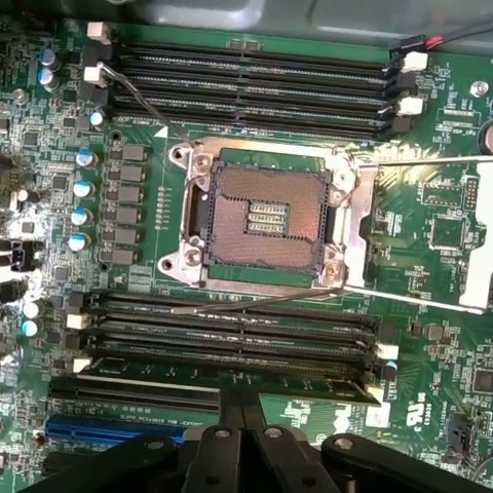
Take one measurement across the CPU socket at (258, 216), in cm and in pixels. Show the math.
Real size ≈ 8.6 cm
Edge pixels: (183, 211), (360, 225)
Apparent size = √((360 − 183)² + (225 − 211)²) = 178 px
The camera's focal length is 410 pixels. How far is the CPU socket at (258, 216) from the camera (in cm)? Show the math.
Distance from the camera = focal length × real size ÷ apparent size = 410 × 8.6 ÷ 178 = 19.8 cm
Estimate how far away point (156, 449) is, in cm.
9.5
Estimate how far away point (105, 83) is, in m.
0.189
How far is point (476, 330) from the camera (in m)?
0.205
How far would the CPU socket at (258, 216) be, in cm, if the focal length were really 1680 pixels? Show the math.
Distance from the camera = focal length × real size ÷ apparent size = 1680 × 8.6 ÷ 178 = 81.2 cm
